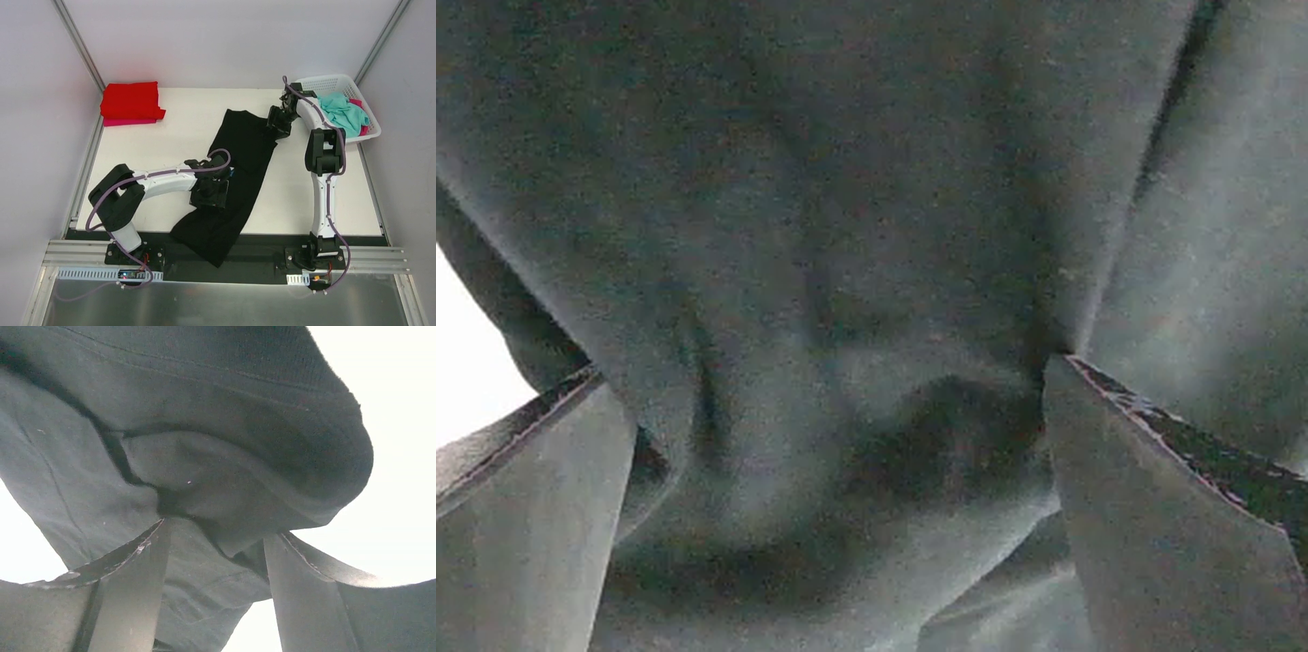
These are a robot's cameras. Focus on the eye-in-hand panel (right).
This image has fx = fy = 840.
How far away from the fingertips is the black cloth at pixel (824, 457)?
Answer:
19 mm
